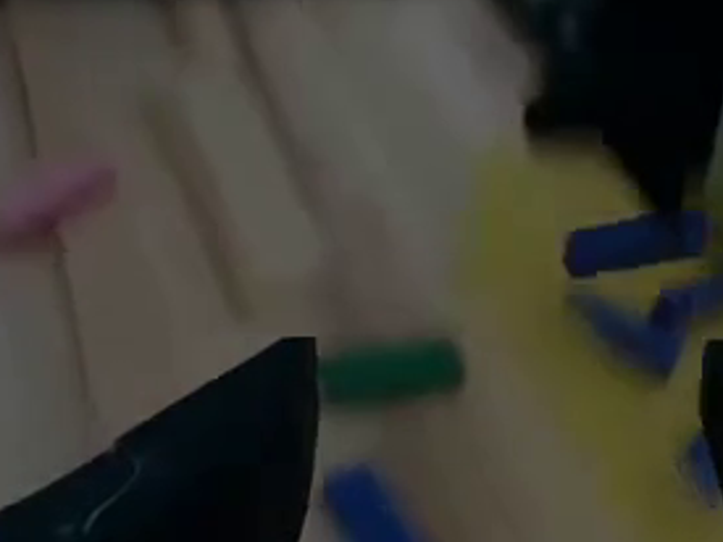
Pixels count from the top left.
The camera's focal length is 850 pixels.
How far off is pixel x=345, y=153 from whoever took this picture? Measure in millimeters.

It's about 553 mm away.

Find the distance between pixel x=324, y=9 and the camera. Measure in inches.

Its depth is about 26.3 in.

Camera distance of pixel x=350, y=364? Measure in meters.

Roughly 0.422 m from the viewpoint.

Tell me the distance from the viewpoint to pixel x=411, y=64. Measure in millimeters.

Roughly 635 mm from the viewpoint.

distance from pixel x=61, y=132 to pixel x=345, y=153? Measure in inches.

~6.7 in

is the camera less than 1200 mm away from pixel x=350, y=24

yes

